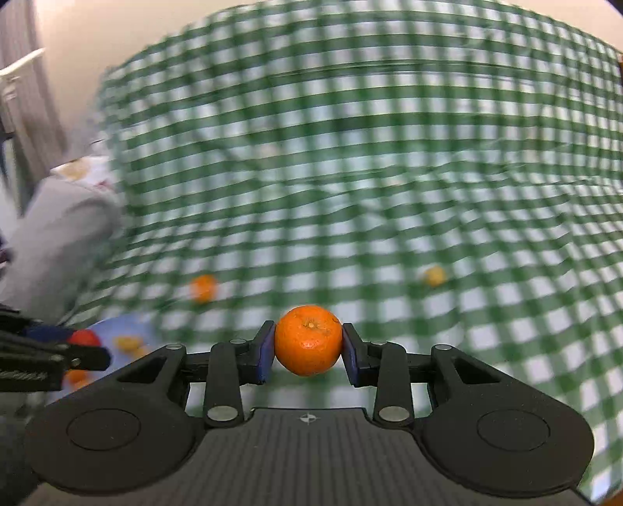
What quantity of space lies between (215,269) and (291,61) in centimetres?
42.8

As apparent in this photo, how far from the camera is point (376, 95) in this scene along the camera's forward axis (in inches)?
19.91

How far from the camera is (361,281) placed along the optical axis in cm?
38.2

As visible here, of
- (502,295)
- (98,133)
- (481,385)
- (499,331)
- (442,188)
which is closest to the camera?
(481,385)

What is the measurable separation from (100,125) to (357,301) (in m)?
0.69

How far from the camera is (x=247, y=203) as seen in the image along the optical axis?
0.57 metres

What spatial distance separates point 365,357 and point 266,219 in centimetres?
45.6

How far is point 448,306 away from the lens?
32.8cm

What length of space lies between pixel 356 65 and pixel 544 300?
52.5cm

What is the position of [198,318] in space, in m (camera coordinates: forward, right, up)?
(0.379, -0.154, -0.080)

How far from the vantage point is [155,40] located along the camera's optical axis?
47.9 cm

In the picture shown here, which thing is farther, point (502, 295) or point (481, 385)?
point (502, 295)

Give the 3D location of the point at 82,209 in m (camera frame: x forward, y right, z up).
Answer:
(0.467, -0.473, 0.109)

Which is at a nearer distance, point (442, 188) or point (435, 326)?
point (435, 326)

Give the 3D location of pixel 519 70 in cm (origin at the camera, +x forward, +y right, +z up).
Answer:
(41.2, 46.2, 42.1)

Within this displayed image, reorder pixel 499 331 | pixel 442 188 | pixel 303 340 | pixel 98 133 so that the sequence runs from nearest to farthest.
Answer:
1. pixel 303 340
2. pixel 499 331
3. pixel 442 188
4. pixel 98 133

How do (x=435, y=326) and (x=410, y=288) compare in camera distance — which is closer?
(x=435, y=326)

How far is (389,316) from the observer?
1.105 ft

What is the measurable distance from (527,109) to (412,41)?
0.30 m

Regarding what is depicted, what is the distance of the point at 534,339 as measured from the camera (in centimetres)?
26.1

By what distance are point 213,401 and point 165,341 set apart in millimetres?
348

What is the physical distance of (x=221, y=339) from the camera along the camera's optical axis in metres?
0.35

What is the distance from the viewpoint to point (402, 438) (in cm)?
4.9
